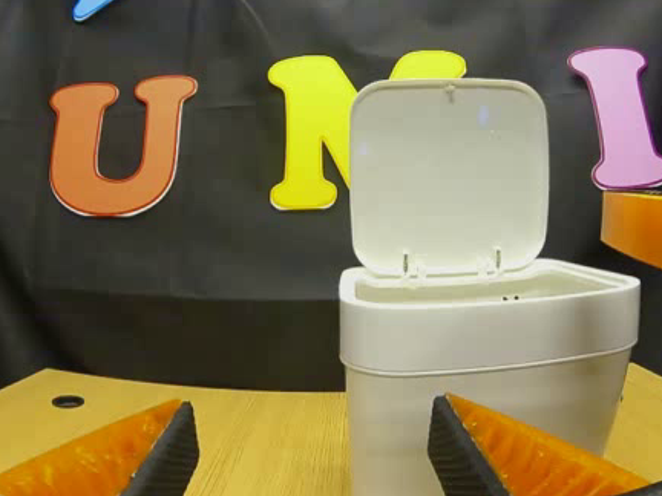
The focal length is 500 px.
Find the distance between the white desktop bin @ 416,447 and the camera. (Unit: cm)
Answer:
27.0 centimetres
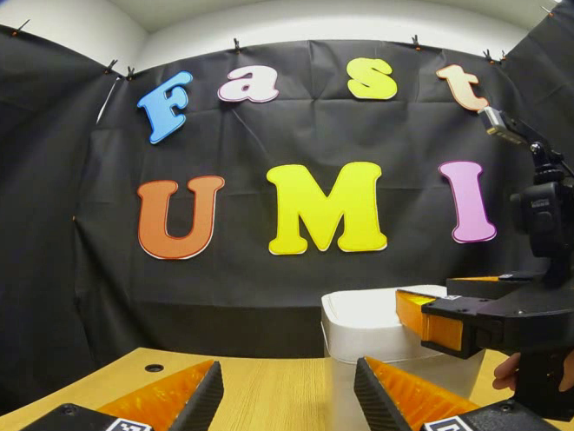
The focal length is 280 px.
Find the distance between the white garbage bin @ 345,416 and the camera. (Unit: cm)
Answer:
22.4 centimetres
